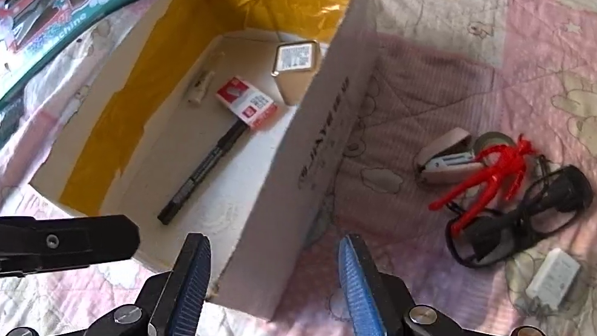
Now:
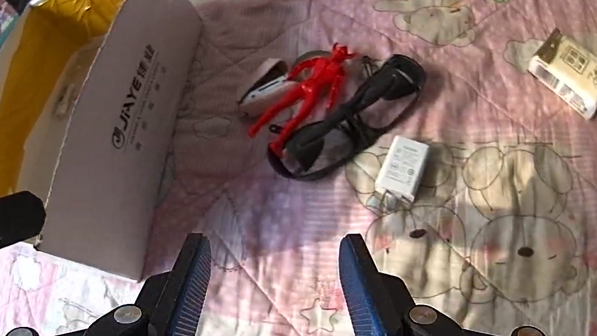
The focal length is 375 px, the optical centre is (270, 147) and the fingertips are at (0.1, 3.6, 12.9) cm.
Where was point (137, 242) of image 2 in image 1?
[278, 282]
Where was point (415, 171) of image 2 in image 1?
[565, 286]
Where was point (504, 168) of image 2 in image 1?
out of view
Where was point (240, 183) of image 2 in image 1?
[403, 250]
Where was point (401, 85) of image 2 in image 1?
[571, 199]
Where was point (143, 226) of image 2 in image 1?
[288, 266]
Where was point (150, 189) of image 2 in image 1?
[305, 227]
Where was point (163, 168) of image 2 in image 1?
[320, 207]
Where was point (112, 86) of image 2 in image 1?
[313, 119]
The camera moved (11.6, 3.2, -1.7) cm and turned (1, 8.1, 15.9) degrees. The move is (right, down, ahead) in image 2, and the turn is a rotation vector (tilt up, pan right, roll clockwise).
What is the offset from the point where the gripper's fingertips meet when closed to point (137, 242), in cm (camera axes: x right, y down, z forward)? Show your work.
In image 1: (278, 282)
Lens distortion: too large to triangulate
Estimated depth: about 30.8 cm
Right of the camera: about -11.7 cm
Down from the camera: about 8.4 cm
Offset = (right, down, depth) - fingertips = (-11.7, 8.4, 30.8) - (0.1, 3.6, 12.9) = (-11.8, 4.8, 17.9) cm
If I closed now, would that point be between the fingertips? no
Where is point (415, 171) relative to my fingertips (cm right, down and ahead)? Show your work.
In image 1: (565, 286)
Lens distortion: too large to triangulate
Estimated depth: about 25.9 cm
Right of the camera: about 10.6 cm
Down from the camera: about 1.8 cm
Offset = (right, down, depth) - fingertips = (10.6, 1.8, 25.9) - (0.1, 3.6, 12.9) = (10.5, -1.8, 13.0) cm
If I closed now, would that point be between the fingertips? no
